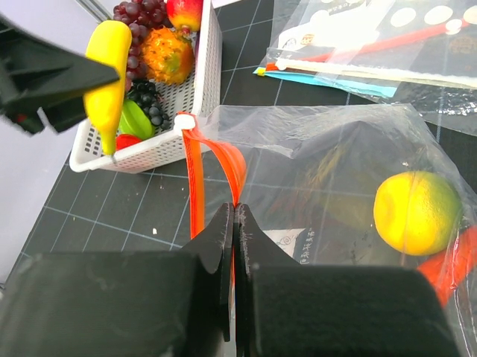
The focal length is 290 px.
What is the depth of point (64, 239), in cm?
57.4
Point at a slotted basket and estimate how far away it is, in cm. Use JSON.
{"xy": [196, 97], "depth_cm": 37.9}
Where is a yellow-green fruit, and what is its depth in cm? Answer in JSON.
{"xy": [418, 206], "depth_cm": 26.7}
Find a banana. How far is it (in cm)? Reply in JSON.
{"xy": [109, 41], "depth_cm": 27.3}
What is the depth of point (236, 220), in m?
0.126
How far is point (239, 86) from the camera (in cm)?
49.9
